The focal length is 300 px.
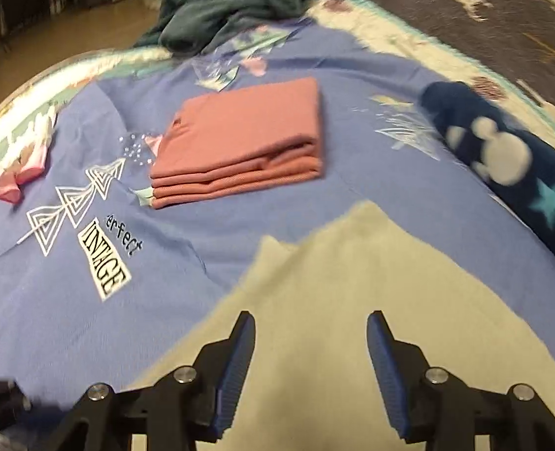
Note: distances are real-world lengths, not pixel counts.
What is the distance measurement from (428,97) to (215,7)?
543 millimetres

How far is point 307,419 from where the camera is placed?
0.148m

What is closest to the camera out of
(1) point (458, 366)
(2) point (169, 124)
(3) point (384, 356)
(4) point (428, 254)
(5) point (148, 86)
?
(3) point (384, 356)

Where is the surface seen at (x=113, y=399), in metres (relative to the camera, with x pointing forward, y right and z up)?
(0.063, -0.046, -0.046)

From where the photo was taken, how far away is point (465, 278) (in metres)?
0.206

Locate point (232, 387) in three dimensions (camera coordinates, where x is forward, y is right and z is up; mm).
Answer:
(81, -15, -48)

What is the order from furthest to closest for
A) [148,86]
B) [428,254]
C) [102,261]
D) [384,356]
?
[148,86], [102,261], [428,254], [384,356]

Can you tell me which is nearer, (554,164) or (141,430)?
(141,430)

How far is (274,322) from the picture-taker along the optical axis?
18.2cm

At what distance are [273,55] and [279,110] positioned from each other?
0.368 m

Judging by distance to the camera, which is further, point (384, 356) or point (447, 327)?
point (447, 327)

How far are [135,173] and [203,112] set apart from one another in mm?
127

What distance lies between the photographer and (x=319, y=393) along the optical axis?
0.157m

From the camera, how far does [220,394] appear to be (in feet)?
0.235

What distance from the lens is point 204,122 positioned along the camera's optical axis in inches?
14.76

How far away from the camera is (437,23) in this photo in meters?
0.687

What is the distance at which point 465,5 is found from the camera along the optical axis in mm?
658

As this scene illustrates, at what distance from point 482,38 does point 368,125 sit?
28.29 inches

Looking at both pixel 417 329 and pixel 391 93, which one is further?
pixel 391 93

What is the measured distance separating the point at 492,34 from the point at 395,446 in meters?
1.062

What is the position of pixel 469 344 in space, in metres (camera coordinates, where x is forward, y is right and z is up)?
(0.174, 0.137, -0.086)

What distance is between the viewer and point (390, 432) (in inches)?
5.58

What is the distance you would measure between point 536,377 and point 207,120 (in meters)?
0.456
